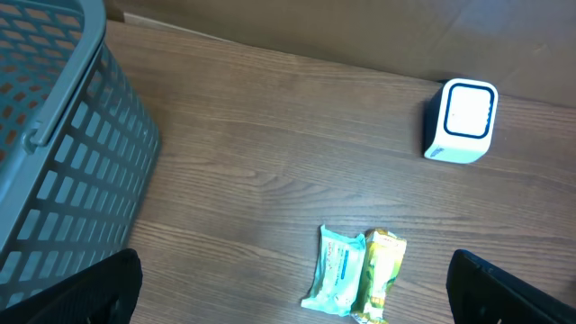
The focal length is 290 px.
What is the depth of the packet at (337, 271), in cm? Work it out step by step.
Physical span ≈ 6.4 cm
Endpoints: (317, 266), (359, 277)
Apparent span = √((359 - 317)² + (277 - 266)²) = 43 px
Depth = focal length · physical span / apparent span = 290 · 6.4 / 43 = 43.2 cm
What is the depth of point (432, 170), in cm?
51.8
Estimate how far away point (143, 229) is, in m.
0.48
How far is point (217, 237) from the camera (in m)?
0.48
